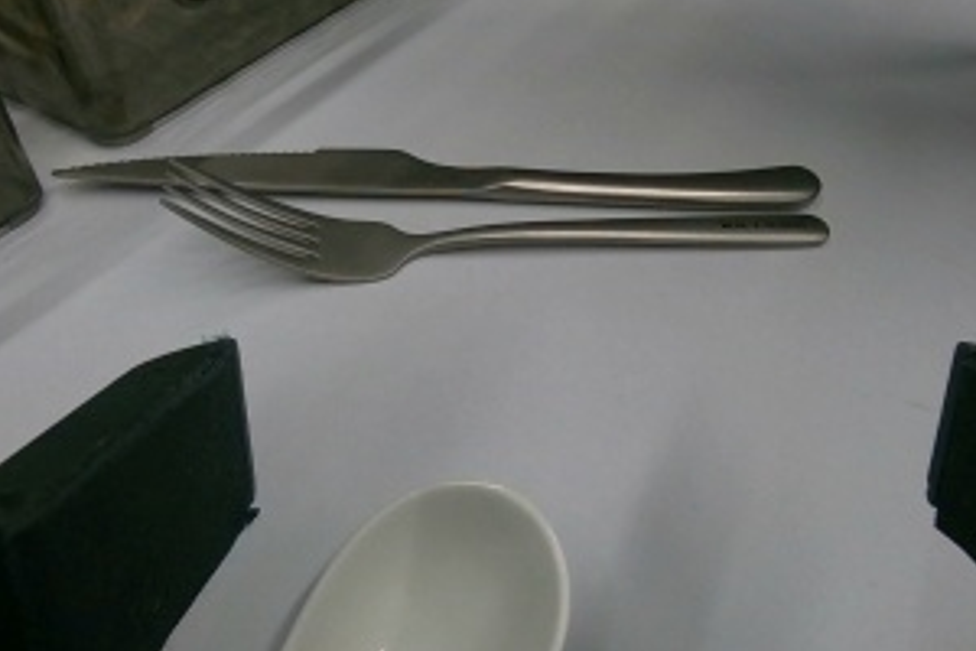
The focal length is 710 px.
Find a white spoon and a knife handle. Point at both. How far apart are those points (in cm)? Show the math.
White spoon: at (427, 629), depth ≈ 13.5 cm
Knife handle: at (772, 187), depth ≈ 23.2 cm
Difference across the image ≈ 14.3 cm
Depth difference = 23.2 − 13.5 = 9.7 cm
Straight-line distance = √(difference across the image² + depth difference²) = √(14.3² + 9.7²) = 17.3 cm
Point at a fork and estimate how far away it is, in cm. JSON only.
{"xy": [336, 249], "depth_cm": 19.4}
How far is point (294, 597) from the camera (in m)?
0.14
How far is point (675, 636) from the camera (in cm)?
14.0
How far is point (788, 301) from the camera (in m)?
0.21
